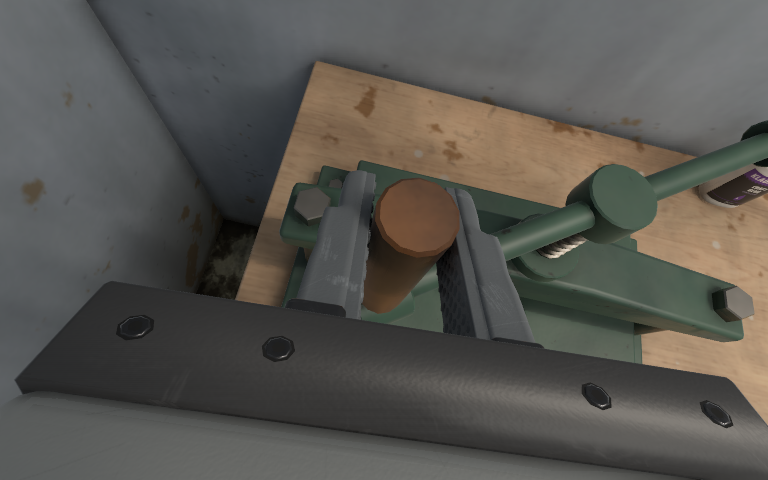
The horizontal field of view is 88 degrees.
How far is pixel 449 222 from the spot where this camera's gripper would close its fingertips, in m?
0.042

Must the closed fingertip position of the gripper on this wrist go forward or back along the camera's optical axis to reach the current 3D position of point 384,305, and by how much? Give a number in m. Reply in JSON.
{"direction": "forward", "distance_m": 0.023}

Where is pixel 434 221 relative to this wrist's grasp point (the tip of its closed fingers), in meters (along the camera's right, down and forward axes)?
(0.006, 0.009, -0.040)

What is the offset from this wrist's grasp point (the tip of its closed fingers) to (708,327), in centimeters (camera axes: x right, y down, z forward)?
(28.5, 9.3, 20.5)

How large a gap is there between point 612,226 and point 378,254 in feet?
0.576

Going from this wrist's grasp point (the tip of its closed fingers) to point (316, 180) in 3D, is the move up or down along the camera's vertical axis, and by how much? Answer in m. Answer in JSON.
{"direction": "up", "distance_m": 0.067}

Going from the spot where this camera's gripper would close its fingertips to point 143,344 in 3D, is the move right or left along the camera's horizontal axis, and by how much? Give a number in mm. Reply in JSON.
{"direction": "left", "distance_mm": 42}

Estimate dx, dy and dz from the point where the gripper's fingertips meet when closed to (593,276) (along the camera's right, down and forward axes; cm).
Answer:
(16.8, 4.5, 18.1)

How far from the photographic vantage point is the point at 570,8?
46.4cm

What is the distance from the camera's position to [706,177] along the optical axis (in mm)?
261

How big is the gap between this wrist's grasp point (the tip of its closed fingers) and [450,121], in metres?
0.491

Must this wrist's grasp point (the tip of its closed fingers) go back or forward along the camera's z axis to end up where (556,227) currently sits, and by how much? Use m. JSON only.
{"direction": "forward", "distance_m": 0.078}

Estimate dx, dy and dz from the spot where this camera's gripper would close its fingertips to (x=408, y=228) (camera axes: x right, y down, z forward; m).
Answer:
(-0.001, 0.011, -0.042)

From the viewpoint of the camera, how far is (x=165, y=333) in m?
0.058

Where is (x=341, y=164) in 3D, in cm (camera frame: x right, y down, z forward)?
(-6.0, -10.6, 55.4)

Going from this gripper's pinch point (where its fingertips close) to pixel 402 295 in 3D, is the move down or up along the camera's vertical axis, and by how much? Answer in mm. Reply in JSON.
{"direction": "down", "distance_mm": 37}

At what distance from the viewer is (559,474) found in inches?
2.00

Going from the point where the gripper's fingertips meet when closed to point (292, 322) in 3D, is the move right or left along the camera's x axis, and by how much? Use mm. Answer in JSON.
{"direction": "left", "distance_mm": 23}
